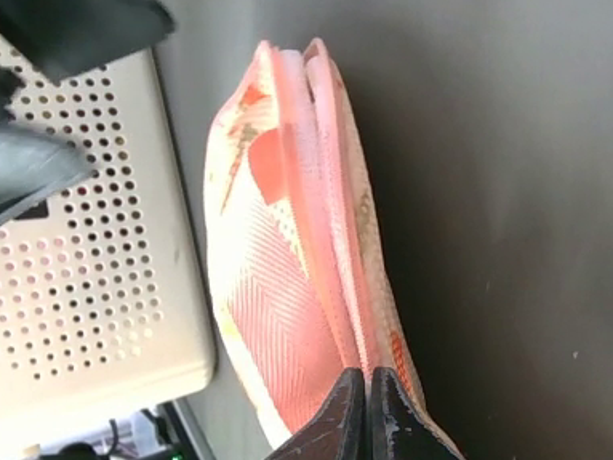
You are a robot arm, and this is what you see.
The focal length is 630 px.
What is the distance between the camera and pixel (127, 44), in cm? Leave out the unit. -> 25.8
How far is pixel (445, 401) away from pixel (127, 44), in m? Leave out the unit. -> 0.182
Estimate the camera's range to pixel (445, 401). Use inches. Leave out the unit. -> 8.7
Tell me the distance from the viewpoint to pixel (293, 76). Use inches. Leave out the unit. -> 8.6
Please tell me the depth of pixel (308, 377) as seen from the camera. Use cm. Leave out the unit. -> 19.9
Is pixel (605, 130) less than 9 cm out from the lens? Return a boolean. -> False
